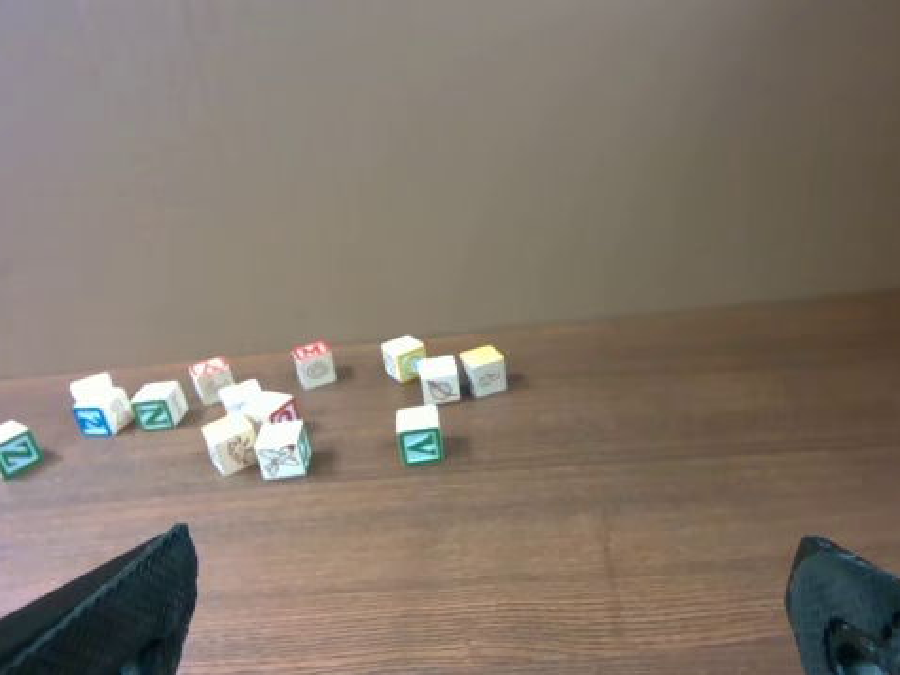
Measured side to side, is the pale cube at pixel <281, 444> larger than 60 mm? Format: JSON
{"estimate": false}
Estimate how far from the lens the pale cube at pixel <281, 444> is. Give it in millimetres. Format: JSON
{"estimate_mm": 433}
